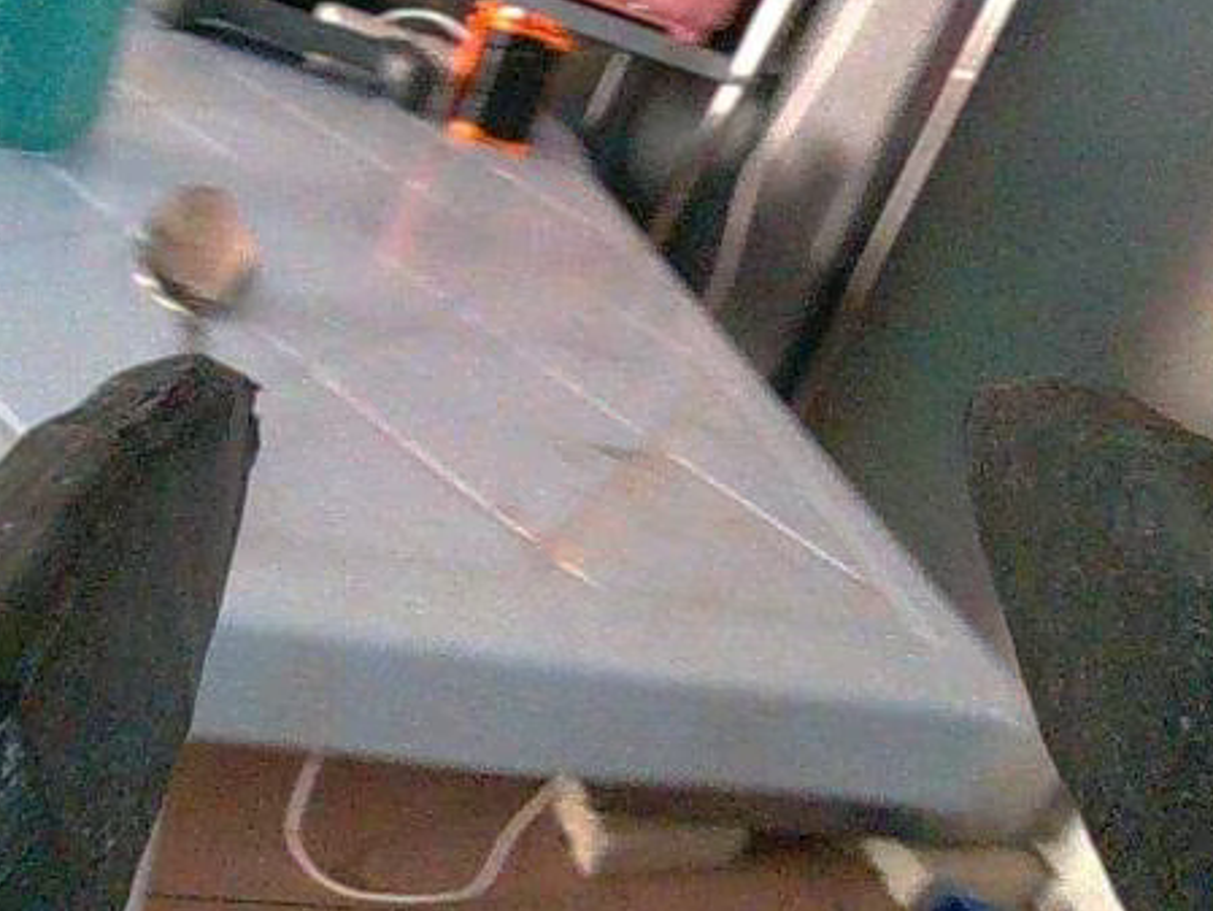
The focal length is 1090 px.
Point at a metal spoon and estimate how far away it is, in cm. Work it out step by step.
Pixel: (193, 247)
Opposite edges: (163, 204), (230, 306)
Span in pixels = √((230 - 163)² + (306 - 204)²) = 122 px
Actual span ≈ 4.5 cm
Distance from the camera = focal length × actual span / span in pixels = 1090 × 4.5 / 122 = 40.2 cm
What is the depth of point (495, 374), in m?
0.440
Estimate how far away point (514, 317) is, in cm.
50.2
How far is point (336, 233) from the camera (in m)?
0.512
